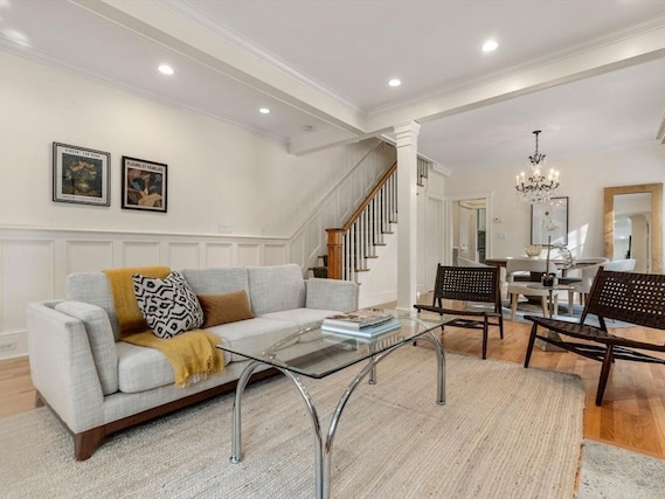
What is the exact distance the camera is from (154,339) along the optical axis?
1966mm

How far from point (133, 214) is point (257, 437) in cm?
300

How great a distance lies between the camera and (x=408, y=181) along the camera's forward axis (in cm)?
391

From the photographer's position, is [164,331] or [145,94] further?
[145,94]

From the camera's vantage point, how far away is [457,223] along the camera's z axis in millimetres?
7859

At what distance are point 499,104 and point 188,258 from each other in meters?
4.06

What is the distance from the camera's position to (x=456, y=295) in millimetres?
3487

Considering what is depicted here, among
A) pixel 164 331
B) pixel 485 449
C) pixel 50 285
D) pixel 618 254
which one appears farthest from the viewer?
pixel 618 254

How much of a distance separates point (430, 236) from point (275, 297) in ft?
15.4

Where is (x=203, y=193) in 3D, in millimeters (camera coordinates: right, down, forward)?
(-1590, -698, 4335)

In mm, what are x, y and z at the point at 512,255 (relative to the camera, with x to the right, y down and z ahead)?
(3541, 115, 6578)

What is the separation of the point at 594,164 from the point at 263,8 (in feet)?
19.5

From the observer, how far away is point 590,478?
1.35 m

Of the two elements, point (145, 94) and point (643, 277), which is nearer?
point (643, 277)

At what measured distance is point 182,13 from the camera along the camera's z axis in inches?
97.1

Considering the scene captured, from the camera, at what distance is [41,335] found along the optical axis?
70.0 inches

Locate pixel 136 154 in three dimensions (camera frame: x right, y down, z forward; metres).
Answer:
(-2.09, -1.01, 3.76)

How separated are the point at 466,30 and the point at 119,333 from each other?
10.6 feet

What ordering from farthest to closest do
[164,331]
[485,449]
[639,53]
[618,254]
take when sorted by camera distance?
[618,254]
[639,53]
[164,331]
[485,449]

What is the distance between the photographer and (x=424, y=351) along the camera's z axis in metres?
3.03

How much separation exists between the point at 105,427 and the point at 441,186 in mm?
6872

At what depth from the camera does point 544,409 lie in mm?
1930

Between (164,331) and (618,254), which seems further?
(618,254)
